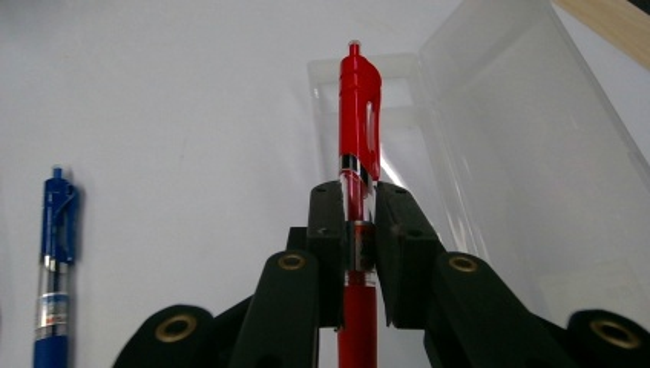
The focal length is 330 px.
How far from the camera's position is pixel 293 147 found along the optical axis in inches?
8.18

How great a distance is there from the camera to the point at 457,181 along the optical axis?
197 millimetres

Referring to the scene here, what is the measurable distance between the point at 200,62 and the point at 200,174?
0.090 m

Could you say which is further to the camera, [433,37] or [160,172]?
[433,37]

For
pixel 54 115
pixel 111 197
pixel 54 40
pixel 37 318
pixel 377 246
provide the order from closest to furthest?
1. pixel 377 246
2. pixel 37 318
3. pixel 111 197
4. pixel 54 115
5. pixel 54 40

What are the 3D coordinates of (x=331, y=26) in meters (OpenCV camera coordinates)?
(0.006, -0.119, 0.252)

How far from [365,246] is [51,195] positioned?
0.188 m

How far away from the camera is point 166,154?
0.206 meters

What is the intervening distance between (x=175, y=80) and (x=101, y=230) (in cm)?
11.0

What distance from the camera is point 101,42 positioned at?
0.806 feet

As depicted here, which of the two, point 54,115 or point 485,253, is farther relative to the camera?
point 54,115

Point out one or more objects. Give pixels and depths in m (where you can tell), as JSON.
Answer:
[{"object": "red pen", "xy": [357, 128], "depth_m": 0.102}, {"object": "open clear plastic case", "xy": [491, 154]}, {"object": "blue pen", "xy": [54, 259], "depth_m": 0.170}]

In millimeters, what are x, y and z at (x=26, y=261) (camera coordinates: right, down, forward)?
(-160, 42, 178)

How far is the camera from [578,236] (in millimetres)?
183

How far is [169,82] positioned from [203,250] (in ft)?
0.409

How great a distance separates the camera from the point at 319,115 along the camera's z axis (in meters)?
0.217

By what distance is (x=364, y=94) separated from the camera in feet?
0.351

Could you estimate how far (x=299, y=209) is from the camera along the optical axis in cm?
19.1
